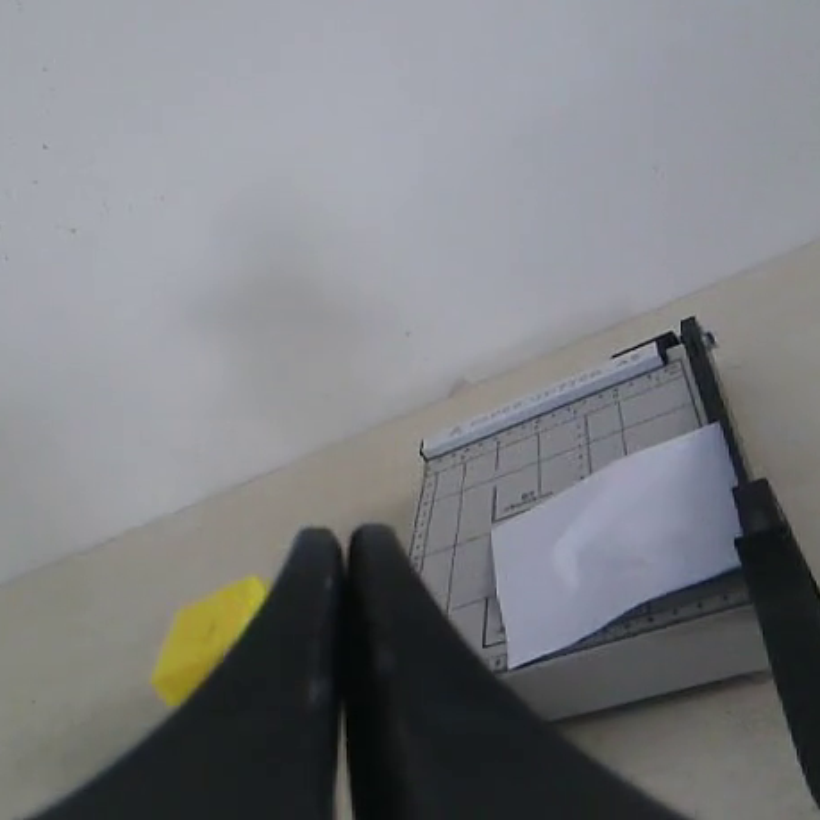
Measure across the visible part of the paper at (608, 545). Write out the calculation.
True span ~ 11.9 cm
Opposite edges: (499, 597), (732, 487)
Apparent span = sqrt((732 - 499)**2 + (597 - 487)**2) = 258 px
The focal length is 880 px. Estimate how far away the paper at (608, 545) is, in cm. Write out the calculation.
Depth = focal length * true span / apparent span = 880 * 11.9 / 258 = 40.6 cm
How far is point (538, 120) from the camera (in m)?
0.62
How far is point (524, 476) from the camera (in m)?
0.51
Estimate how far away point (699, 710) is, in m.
0.36
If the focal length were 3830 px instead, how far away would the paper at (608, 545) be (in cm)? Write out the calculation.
Depth = focal length * true span / apparent span = 3830 * 11.9 / 258 = 176.7 cm
